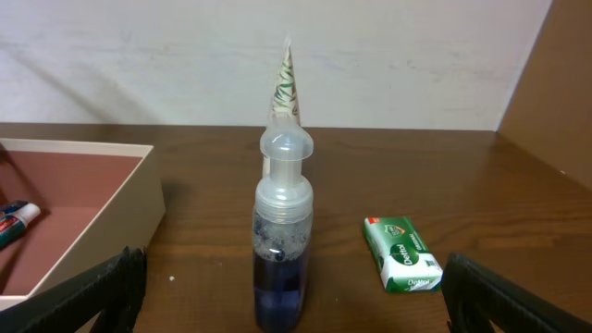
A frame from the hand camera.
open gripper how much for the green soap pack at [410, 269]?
Approximately 0.054 metres.
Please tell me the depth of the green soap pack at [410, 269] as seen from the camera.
Approximately 0.281 metres.
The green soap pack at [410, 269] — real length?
Approximately 0.084 metres.
